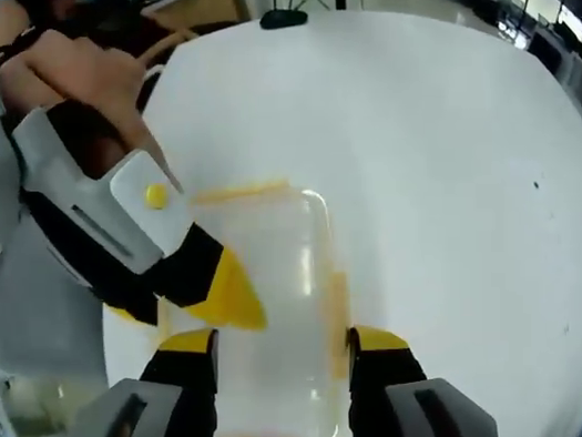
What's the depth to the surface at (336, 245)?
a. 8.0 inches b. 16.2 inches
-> a. 8.0 inches
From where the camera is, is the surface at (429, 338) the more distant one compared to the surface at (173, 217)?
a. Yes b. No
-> a. Yes
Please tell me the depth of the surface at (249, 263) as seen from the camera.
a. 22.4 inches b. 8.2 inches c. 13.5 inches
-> b. 8.2 inches
